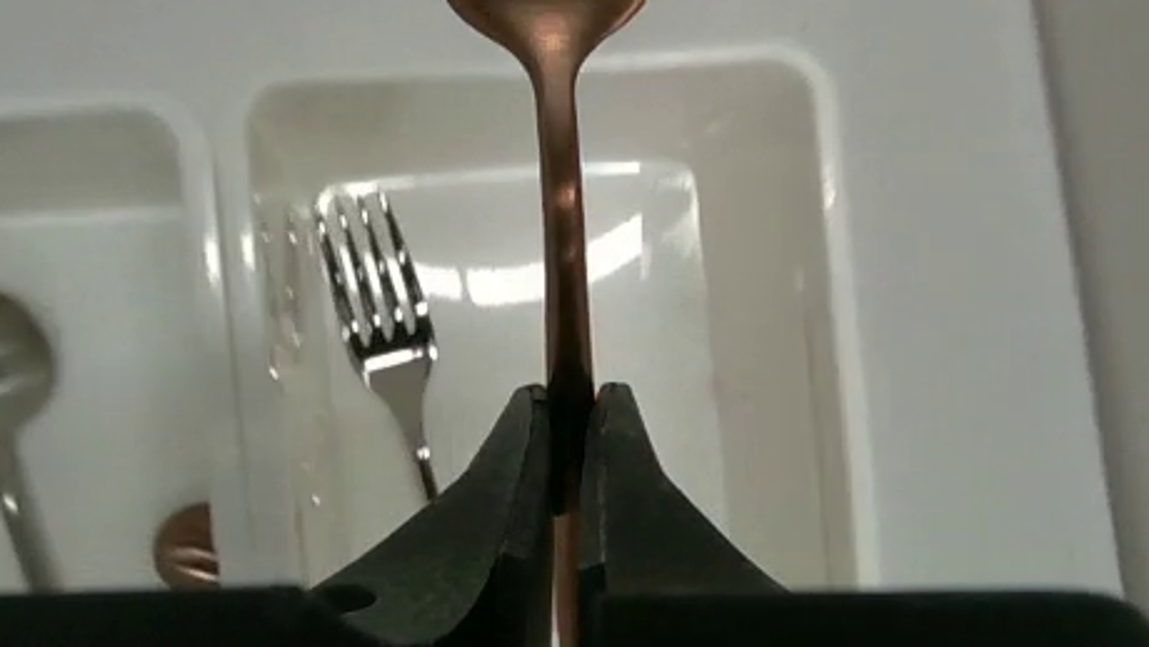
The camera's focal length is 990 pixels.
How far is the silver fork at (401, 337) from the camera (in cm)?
29.2
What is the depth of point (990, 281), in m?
0.349
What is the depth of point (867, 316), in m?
0.339
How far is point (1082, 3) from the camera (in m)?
0.342
